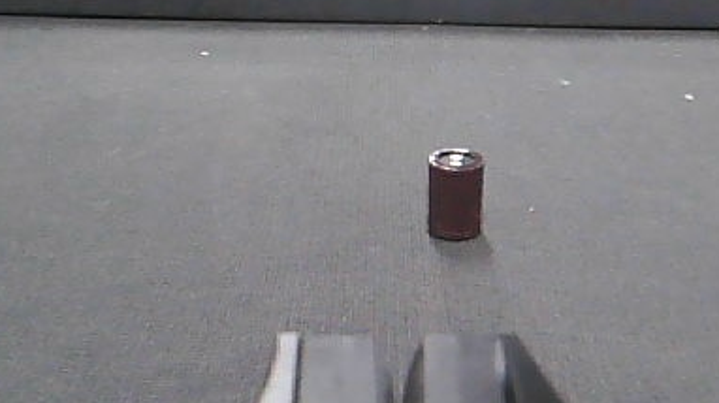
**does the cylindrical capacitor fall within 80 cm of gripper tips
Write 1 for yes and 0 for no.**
1

